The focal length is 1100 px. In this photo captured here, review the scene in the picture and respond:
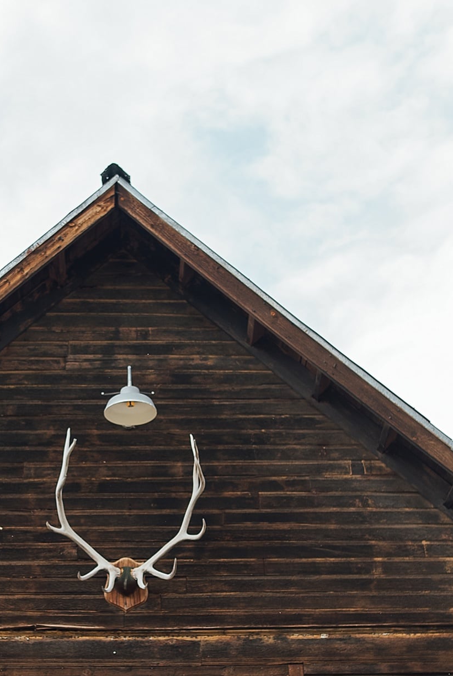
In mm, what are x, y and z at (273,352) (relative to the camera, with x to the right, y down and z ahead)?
(394, 136, 9470)

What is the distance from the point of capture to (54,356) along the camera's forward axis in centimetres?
928

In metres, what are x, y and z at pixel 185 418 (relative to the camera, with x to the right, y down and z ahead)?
(-0.34, 0.68, 9.09)

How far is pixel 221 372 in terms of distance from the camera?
9.35m

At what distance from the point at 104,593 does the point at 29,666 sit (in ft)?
2.62

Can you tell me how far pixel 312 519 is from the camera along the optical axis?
346 inches

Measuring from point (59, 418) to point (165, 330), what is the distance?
1243 mm

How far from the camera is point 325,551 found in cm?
866

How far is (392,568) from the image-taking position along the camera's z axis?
865 cm

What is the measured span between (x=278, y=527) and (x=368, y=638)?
1.10 m

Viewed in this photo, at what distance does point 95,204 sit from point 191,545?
2.98 metres

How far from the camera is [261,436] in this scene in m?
9.08

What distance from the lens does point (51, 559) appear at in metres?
8.37

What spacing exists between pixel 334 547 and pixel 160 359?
2.16 meters

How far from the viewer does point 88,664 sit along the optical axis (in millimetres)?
8017

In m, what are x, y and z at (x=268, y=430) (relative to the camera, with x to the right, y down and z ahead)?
(0.34, 0.77, 9.11)

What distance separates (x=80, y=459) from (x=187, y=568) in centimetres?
125

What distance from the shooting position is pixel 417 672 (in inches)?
327
